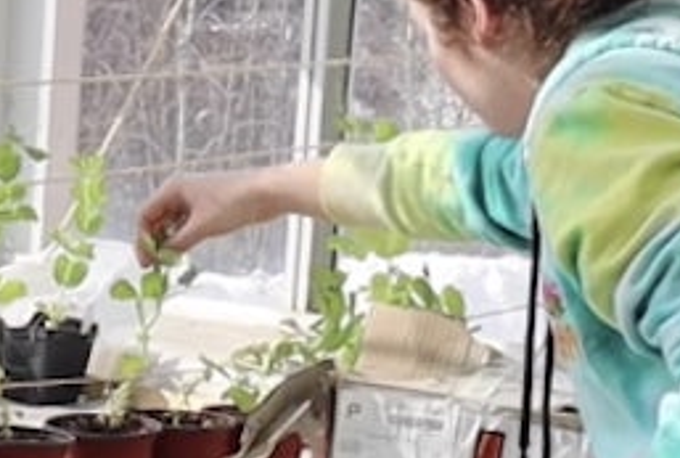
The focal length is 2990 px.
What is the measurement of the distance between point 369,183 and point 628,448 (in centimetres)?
43

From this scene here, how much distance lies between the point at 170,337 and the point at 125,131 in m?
0.73

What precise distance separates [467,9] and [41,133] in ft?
15.5

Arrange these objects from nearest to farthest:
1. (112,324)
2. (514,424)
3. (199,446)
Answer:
(514,424)
(199,446)
(112,324)

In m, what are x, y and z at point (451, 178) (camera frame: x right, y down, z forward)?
(0.08, -0.04, 2.19)

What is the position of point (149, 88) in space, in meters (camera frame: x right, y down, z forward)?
(-0.41, -0.30, 6.48)

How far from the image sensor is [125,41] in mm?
6553

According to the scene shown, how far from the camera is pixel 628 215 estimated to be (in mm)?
1733

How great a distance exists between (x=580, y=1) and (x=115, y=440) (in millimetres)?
2568

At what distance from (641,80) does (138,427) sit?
8.98ft

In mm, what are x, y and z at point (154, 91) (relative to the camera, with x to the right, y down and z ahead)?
(-402, -299, 6480)

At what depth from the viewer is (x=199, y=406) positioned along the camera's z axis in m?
4.86

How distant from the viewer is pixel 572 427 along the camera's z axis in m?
3.81

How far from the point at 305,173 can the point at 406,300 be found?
2.08 m

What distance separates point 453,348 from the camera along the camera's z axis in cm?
395

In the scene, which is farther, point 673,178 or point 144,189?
point 144,189

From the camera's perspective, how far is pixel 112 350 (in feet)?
17.9

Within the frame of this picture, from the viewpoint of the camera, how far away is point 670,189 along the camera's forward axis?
1.72 meters

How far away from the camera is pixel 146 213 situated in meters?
2.35

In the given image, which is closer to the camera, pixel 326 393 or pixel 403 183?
pixel 403 183

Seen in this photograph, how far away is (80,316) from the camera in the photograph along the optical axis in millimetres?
5503

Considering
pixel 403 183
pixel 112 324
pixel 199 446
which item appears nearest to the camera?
pixel 403 183

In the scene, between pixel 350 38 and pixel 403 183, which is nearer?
pixel 403 183
